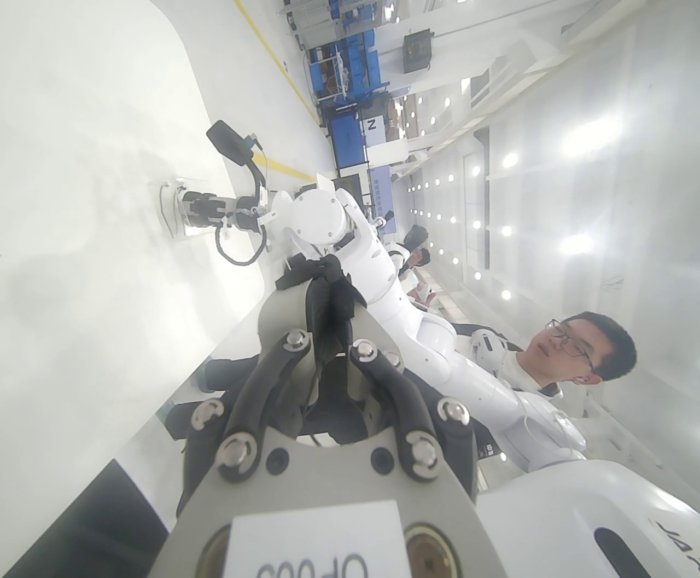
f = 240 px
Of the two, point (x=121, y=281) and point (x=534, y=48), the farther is point (x=534, y=48).
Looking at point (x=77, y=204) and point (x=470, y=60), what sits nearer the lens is point (x=77, y=204).
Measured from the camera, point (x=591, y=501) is 0.299 m away.
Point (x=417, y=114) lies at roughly 6.013 m from the camera.
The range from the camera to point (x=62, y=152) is 0.270 m.
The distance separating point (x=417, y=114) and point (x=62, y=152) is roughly 7.427 m.
